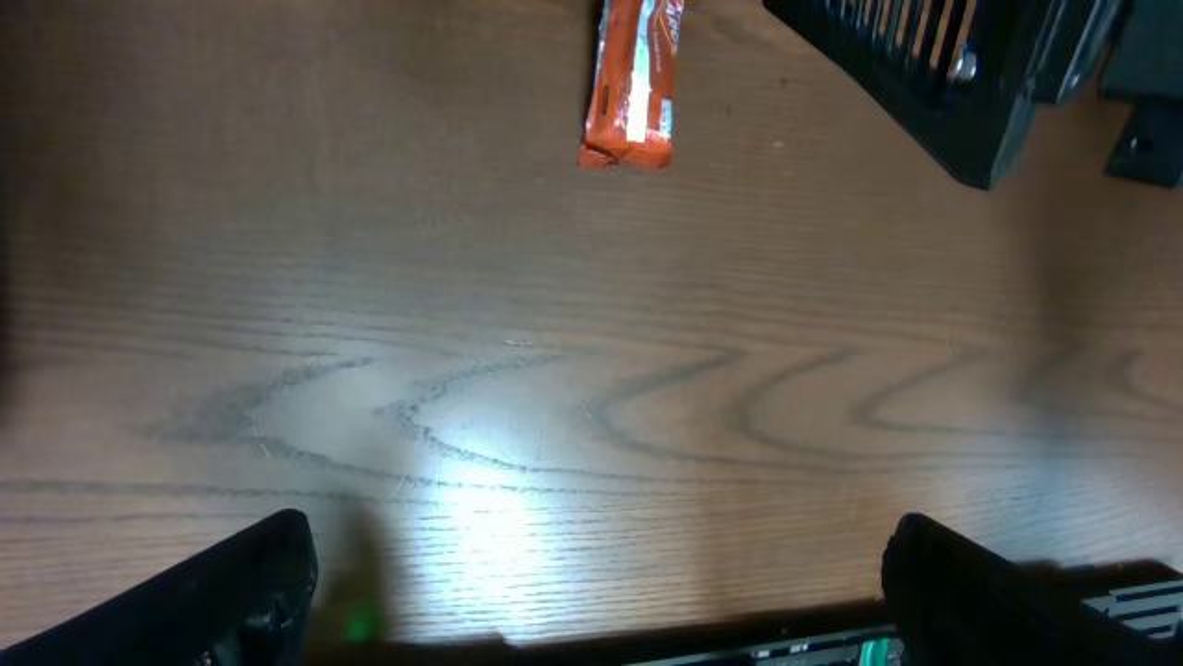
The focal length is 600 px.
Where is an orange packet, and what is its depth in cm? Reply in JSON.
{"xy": [631, 111], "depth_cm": 30.7}
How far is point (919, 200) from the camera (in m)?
0.391
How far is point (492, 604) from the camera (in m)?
0.385
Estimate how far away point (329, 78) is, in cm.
29.4
